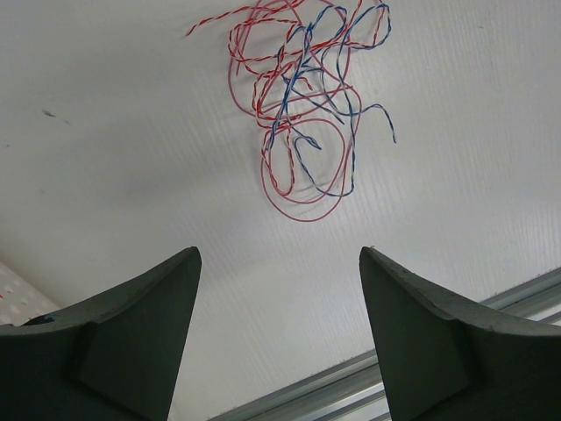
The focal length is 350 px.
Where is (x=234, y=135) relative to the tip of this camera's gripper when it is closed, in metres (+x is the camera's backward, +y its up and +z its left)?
(-0.084, 0.075, 0.022)

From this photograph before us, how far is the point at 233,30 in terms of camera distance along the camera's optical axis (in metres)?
0.211

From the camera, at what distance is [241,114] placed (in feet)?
0.754

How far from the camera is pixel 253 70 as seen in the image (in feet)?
0.728

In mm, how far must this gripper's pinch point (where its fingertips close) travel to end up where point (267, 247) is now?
114

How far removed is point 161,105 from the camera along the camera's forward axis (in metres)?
0.221

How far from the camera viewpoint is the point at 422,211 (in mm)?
272

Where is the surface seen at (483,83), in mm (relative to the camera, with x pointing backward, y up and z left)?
(-245, 100, -157)

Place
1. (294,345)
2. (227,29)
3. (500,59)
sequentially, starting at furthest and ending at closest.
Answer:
(294,345) → (500,59) → (227,29)

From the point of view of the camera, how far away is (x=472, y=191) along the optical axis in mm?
272

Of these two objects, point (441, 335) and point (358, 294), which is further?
point (358, 294)

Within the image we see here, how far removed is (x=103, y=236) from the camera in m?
0.243

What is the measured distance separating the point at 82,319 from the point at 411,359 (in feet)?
0.269

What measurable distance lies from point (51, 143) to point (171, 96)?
81 mm

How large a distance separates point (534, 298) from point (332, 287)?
0.680ft

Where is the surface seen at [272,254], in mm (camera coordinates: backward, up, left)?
(-265, -26, -1)

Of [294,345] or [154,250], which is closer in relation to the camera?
[154,250]

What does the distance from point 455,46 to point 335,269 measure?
0.184m

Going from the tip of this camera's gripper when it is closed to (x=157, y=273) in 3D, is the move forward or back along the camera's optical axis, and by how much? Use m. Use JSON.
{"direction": "back", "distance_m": 0.037}

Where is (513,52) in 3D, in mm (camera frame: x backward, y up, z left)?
(-239, 121, -176)

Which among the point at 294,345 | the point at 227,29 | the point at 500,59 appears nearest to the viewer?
the point at 227,29

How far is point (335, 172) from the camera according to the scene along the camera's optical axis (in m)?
0.252

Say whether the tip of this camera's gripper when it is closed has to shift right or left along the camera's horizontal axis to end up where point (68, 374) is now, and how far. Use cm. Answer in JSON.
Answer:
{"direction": "left", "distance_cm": 3.4}

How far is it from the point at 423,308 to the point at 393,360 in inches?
1.30

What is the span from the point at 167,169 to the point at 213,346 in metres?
0.148

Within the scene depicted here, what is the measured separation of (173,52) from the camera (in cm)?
21.3
